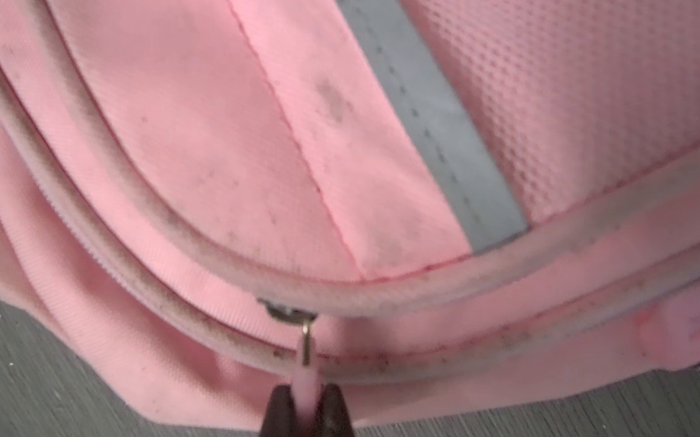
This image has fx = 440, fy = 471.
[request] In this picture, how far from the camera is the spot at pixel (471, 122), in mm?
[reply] 76
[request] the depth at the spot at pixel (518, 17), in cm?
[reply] 8
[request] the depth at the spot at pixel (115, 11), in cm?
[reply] 8
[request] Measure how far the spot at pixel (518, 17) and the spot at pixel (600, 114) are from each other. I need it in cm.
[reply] 2
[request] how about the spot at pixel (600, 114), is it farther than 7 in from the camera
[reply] no
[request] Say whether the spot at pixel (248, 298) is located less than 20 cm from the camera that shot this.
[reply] yes
